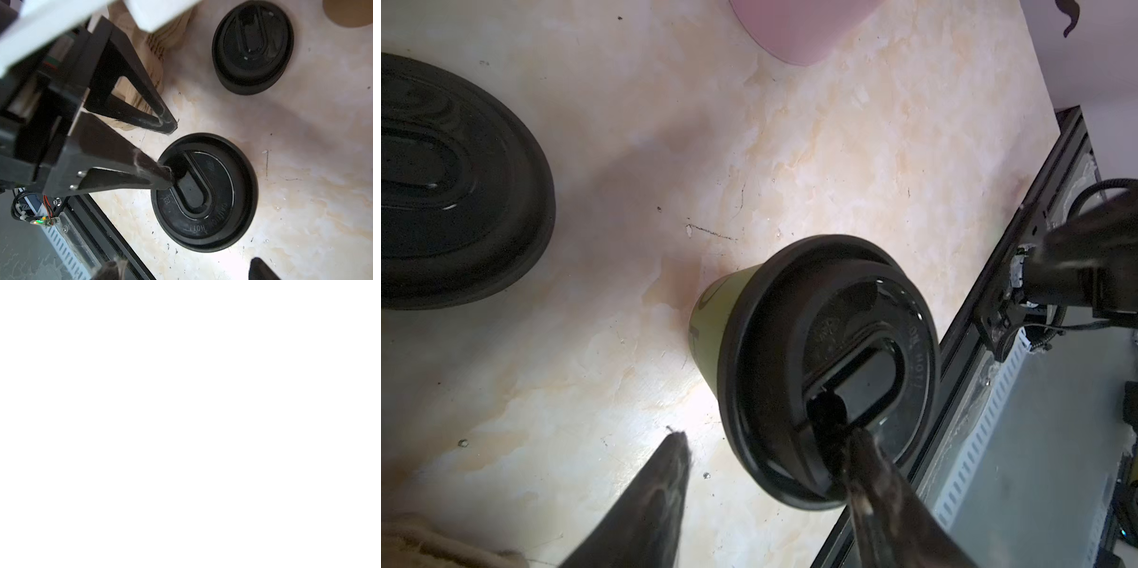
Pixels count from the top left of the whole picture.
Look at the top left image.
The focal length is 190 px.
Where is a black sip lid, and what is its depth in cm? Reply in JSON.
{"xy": [205, 192], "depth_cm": 13.7}
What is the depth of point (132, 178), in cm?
13.6
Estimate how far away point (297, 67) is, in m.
0.23
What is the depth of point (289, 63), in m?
0.23
